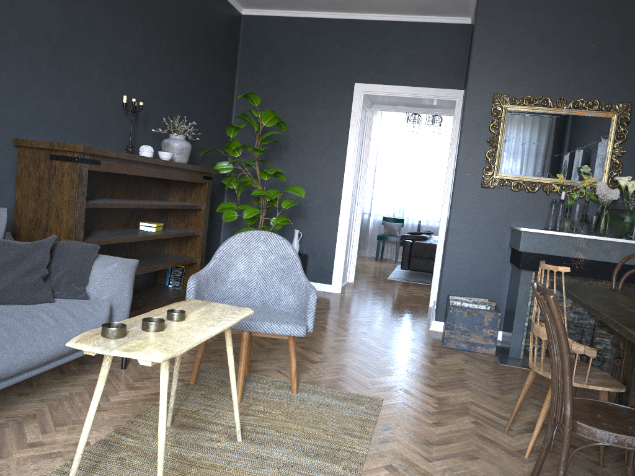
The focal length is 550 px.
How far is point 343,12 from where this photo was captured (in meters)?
5.85

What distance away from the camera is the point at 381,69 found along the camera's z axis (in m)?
5.83

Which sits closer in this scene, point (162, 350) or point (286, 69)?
point (162, 350)

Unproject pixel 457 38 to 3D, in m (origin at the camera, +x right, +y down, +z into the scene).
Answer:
(1.44, -2.14, 5.65)

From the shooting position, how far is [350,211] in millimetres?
6580

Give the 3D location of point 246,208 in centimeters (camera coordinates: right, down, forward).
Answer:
(-66, -35, 509)

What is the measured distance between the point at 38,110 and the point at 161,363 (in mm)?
2374

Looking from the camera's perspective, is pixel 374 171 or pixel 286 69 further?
pixel 374 171

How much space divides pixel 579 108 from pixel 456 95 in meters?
1.49

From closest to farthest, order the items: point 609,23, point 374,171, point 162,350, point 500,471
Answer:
point 162,350, point 500,471, point 609,23, point 374,171

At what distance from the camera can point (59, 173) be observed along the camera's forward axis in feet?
10.2

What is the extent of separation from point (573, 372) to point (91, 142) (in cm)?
332

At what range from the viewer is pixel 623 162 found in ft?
14.3

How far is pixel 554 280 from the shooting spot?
238 cm

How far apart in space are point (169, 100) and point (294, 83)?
169 centimetres

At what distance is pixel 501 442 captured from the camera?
8.31 ft

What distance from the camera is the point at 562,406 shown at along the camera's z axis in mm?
1830

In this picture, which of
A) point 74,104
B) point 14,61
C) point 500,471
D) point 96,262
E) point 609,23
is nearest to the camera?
point 500,471

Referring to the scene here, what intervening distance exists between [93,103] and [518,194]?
11.0ft

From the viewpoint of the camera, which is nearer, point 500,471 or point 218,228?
point 500,471

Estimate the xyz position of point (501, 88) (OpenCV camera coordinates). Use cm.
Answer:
(151, -130, 451)

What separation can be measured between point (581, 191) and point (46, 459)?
4.07 meters

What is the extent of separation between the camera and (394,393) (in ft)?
9.98
